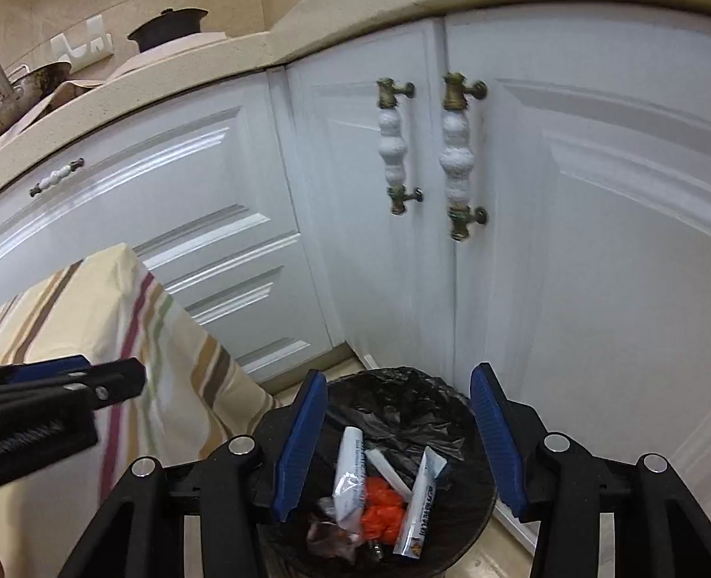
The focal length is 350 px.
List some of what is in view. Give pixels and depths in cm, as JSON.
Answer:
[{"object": "white milk-powder packet", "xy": [350, 472], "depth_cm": 37.3}, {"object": "blue-and-white packet", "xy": [425, 501], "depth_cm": 33.9}, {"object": "black liner", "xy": [405, 398], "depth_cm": 43.1}]

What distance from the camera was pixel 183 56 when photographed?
40.0cm

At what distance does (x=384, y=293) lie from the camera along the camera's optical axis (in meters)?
0.48

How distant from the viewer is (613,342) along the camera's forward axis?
0.566ft

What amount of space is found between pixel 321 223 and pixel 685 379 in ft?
1.93

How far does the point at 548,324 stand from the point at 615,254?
0.09m

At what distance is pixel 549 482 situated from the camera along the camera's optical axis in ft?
0.20

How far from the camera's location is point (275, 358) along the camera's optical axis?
0.79 meters

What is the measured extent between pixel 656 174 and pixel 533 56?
0.09 metres

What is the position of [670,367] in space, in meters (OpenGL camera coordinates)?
(0.174, -0.045, -0.134)

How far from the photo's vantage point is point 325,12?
10.50 inches

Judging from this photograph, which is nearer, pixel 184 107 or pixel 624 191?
pixel 624 191

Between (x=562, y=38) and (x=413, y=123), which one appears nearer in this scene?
(x=562, y=38)

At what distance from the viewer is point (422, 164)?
0.28m

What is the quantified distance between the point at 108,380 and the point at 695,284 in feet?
0.88

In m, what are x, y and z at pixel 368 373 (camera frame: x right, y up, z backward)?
(0.015, -0.106, -0.437)

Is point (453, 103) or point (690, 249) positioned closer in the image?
point (690, 249)

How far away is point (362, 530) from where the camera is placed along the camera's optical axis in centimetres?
33.6
